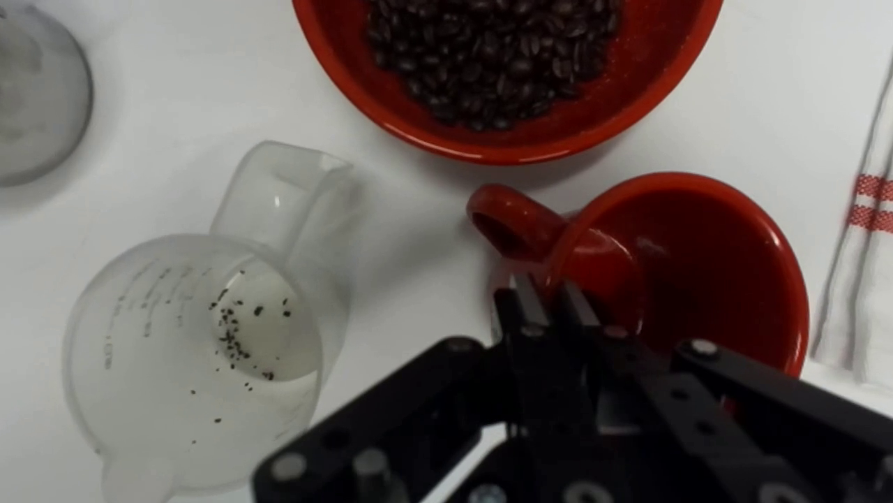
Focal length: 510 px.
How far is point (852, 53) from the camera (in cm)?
23.9
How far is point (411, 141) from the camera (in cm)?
18.5
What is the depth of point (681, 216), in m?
0.186
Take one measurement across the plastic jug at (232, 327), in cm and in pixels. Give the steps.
Physical span ~ 12.9 cm
Opposite edges: (89, 441), (356, 229)
Span in the image = sqrt((356 - 89)**2 + (441 - 229)**2) = 341 px
